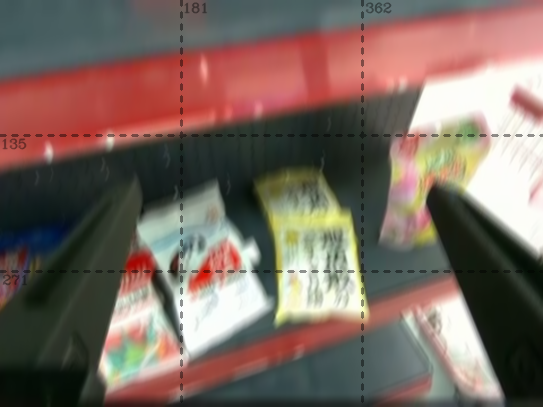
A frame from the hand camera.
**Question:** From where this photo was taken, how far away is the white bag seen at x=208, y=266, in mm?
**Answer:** 543

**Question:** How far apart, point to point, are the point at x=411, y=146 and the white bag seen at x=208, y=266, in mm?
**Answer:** 340

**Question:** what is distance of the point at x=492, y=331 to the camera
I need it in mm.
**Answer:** 97

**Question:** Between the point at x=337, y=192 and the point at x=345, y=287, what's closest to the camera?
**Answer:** point at x=345, y=287

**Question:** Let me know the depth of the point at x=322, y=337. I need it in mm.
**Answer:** 542

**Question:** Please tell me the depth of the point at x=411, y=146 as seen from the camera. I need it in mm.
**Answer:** 537

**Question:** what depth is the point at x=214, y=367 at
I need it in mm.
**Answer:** 502

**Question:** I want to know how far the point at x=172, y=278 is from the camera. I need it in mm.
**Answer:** 528

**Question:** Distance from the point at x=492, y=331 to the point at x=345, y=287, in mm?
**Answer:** 462

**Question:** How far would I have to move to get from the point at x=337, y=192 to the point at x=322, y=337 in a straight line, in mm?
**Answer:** 278

